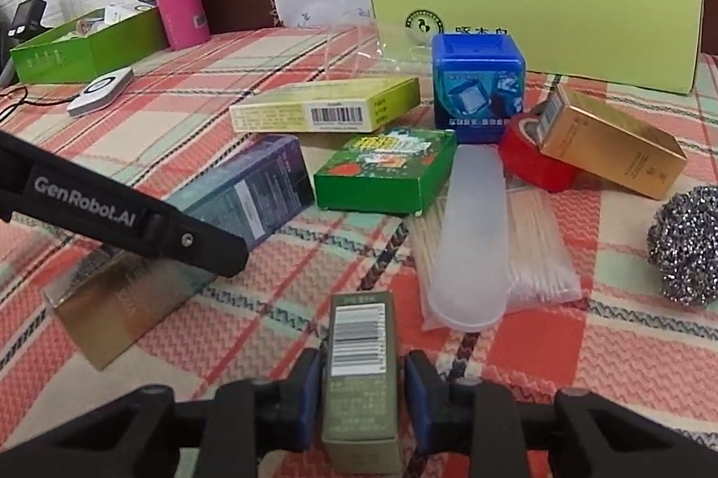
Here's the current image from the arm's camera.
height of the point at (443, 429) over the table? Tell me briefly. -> It's 5.5 cm up.
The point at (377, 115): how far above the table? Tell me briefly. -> Its height is 2.6 cm.
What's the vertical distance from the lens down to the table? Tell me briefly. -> It's 14.6 cm up.
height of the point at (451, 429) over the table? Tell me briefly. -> Its height is 5.6 cm.
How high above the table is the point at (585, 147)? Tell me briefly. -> Its height is 2.8 cm.
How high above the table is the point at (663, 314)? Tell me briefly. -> It's 0.0 cm up.
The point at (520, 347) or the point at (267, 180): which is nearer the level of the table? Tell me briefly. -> The point at (520, 347) is lower.
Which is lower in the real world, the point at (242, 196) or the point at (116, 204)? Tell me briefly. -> The point at (242, 196) is lower.
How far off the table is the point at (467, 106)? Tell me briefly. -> It's 2.6 cm up.
